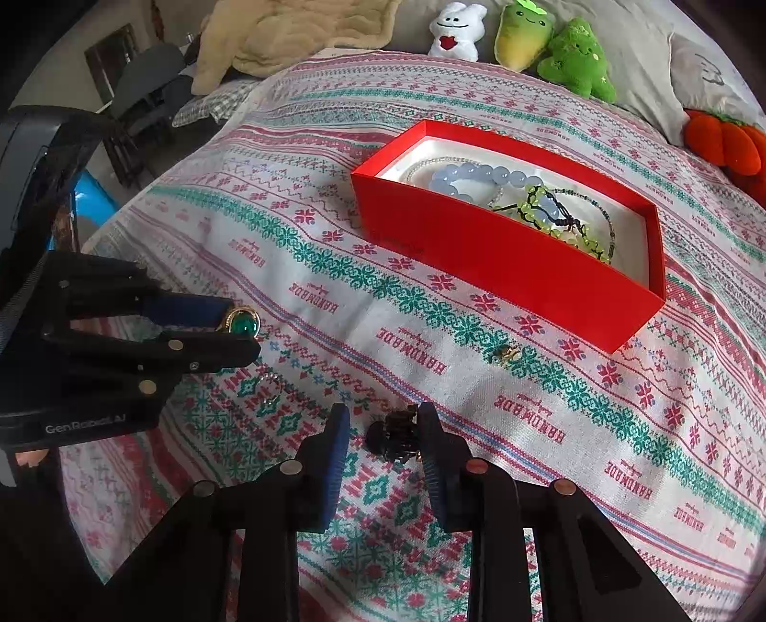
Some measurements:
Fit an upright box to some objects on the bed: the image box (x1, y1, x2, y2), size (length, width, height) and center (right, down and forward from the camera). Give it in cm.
red box: [351, 121, 665, 353], [19.0, 11.0, 5.2], [8.8, -6.2, 16.3] cm

